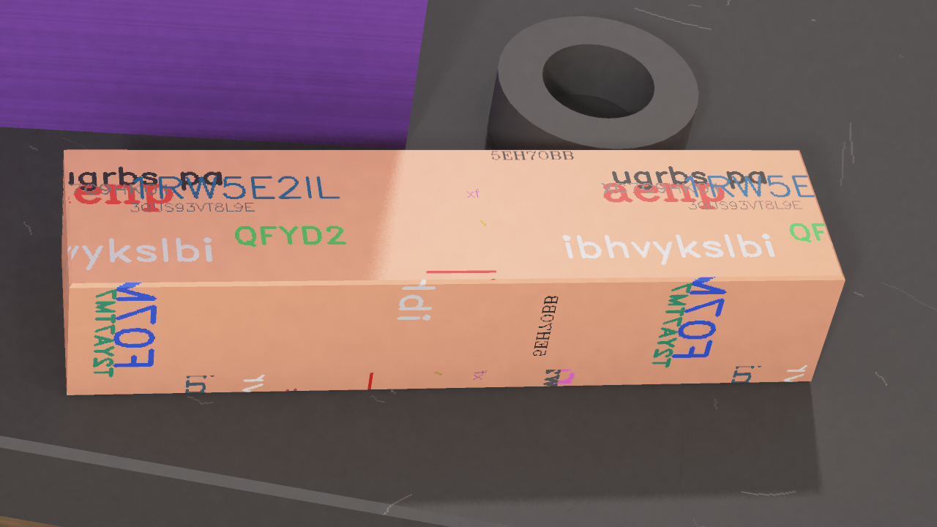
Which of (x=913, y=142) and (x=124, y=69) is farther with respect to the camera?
(x=913, y=142)

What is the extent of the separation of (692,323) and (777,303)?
22 millimetres

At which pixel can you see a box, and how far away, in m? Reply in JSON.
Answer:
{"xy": [440, 269], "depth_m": 0.590}

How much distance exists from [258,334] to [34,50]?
11.2cm

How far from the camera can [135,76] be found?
65.4 cm

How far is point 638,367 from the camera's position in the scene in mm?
619

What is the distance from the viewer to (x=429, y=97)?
0.695m

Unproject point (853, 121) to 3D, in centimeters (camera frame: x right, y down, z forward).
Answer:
(11.3, -4.2, 71.3)

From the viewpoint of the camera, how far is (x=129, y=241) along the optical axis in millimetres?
583

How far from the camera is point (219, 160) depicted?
1.991ft

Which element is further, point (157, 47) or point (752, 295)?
point (157, 47)

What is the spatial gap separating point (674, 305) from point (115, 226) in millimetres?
140

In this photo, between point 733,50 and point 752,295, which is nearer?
point 752,295

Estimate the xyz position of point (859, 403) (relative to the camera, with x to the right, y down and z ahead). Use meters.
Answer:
(0.102, 0.037, 0.631)

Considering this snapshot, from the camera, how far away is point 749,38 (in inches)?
28.92

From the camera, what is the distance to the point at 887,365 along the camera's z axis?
0.642m

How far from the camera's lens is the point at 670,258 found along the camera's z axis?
60.3cm
